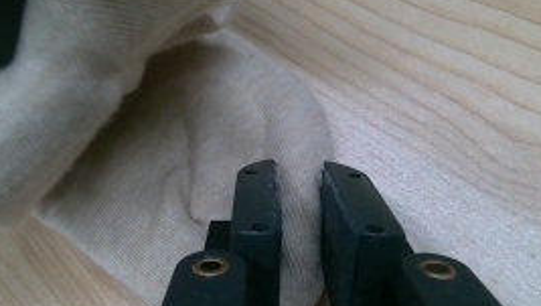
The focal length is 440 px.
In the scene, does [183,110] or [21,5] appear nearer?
[21,5]

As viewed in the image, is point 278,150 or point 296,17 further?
point 296,17

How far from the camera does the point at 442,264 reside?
0.068 metres

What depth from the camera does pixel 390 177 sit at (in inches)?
4.56

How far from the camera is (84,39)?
0.217 ft

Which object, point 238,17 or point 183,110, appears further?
point 238,17

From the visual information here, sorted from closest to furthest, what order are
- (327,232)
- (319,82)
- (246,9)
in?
(327,232) → (319,82) → (246,9)

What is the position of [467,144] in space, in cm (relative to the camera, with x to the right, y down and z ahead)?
(5.1, -0.2, 11.6)

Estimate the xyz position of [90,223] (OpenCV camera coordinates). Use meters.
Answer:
(-0.044, 0.017, 0.105)

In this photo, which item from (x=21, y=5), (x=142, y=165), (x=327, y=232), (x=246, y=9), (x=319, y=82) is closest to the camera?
(x=21, y=5)

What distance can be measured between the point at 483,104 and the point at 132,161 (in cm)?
9.4

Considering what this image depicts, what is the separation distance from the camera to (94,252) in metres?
0.105

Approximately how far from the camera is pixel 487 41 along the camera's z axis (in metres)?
0.131

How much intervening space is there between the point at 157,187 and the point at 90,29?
48 mm

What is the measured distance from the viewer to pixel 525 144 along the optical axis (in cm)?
11.3

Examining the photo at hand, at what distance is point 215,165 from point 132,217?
0.023 m

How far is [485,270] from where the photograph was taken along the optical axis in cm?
10.0

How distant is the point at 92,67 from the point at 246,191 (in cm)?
3.5

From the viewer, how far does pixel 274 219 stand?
0.074m

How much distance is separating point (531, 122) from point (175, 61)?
0.098m

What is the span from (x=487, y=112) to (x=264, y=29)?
7.4 centimetres

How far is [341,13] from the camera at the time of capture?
147 millimetres

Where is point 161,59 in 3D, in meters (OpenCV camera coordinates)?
(-0.032, -0.027, 0.130)
